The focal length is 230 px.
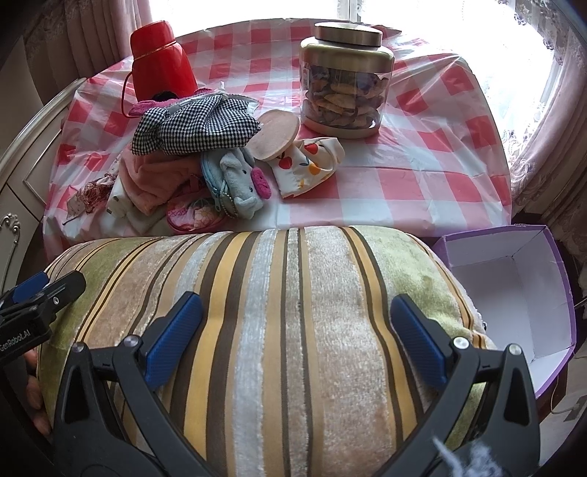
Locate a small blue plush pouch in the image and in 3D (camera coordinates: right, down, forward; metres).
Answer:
(235, 179), at (-0.057, -0.045, 0.201)

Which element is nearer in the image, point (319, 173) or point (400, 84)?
point (319, 173)

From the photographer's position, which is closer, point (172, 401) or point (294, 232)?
point (172, 401)

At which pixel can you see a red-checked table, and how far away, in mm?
[421,176], 273 mm

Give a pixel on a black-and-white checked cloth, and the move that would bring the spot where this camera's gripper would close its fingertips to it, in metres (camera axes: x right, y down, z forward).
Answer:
[194,124], offset (-0.105, -0.141, 0.065)

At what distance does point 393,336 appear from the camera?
0.09 meters

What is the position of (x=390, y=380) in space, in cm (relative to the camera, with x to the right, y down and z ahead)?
(3.9, 6.4, 7.3)

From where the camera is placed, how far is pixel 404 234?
0.18m

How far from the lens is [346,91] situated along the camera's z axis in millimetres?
258

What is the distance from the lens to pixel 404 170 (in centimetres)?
27.9

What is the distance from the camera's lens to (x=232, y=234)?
17.2 cm

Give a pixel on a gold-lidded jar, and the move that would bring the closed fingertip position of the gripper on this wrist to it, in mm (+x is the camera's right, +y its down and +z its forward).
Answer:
(344, 80), offset (62, -230, 117)

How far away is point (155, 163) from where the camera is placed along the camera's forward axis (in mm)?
223

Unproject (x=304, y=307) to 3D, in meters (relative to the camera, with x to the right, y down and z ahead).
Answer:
(0.004, 0.040, 0.108)

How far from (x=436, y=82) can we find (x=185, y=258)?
19.08 inches

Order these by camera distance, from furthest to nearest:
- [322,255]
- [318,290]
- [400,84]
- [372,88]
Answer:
[400,84] → [372,88] → [322,255] → [318,290]

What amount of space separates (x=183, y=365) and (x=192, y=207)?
0.563 feet

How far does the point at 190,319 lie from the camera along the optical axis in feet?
0.31

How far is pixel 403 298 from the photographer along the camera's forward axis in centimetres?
9.8

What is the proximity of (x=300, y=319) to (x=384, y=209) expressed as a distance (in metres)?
0.18

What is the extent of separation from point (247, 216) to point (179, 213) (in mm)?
78

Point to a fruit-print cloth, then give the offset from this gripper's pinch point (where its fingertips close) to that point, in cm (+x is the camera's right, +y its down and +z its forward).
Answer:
(308, 166), offset (1.2, -10.3, 10.6)
